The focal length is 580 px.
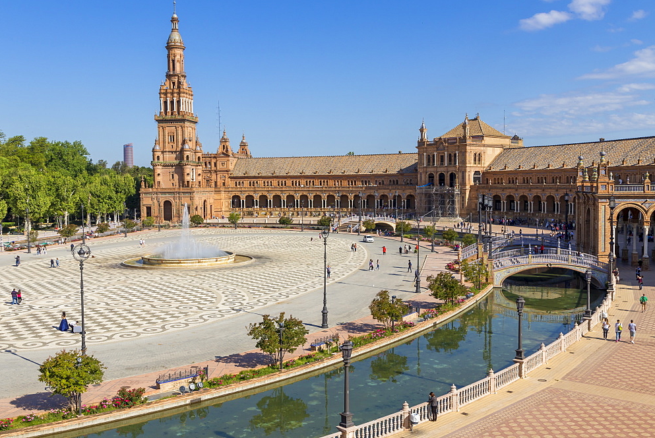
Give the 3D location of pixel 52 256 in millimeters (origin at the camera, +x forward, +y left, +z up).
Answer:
(65982, 31261, -4317)

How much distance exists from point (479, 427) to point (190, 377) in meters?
12.1

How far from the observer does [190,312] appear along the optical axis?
123ft

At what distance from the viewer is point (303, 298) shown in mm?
41842

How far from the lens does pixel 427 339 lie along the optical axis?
34.3 meters

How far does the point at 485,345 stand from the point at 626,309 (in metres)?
10.4

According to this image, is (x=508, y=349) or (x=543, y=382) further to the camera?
(x=508, y=349)

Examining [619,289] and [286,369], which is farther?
[619,289]

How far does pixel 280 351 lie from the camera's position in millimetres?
26904

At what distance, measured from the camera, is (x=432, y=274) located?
52.1 meters

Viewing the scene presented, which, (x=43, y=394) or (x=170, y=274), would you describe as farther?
(x=170, y=274)

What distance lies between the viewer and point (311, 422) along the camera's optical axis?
77.1ft

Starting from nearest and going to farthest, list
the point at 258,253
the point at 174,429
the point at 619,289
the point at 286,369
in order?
1. the point at 174,429
2. the point at 286,369
3. the point at 619,289
4. the point at 258,253

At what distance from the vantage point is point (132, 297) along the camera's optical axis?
4215 cm

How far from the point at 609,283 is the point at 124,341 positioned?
33.7 meters

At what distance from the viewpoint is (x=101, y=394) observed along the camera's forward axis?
23.4m

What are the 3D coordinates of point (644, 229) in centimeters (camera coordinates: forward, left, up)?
(4992, -2721, -88)

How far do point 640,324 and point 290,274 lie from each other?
94.8 ft

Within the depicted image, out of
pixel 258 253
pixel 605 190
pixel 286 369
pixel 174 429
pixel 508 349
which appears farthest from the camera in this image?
pixel 258 253

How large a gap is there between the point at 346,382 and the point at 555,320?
25354 millimetres

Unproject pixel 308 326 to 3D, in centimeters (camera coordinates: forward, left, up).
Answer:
(3387, 112, -629)

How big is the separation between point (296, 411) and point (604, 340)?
16969 millimetres

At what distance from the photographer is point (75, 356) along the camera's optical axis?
2231cm
